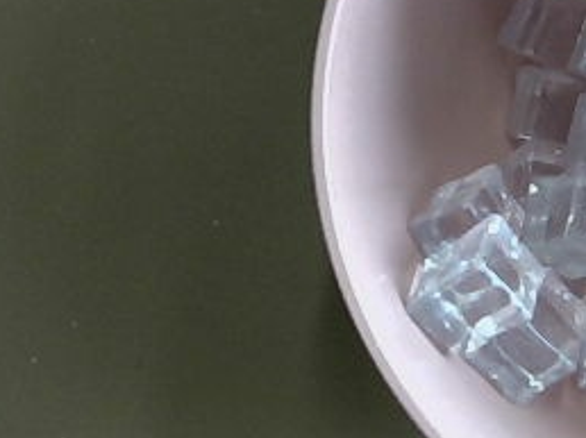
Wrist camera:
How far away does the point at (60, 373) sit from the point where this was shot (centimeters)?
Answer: 34 centimeters
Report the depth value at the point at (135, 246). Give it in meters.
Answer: 0.33 meters
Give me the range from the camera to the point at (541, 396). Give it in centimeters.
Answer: 26 centimeters
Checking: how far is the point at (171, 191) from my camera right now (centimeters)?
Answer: 33 centimeters
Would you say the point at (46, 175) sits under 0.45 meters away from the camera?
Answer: Yes
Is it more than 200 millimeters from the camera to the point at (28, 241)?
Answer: Yes
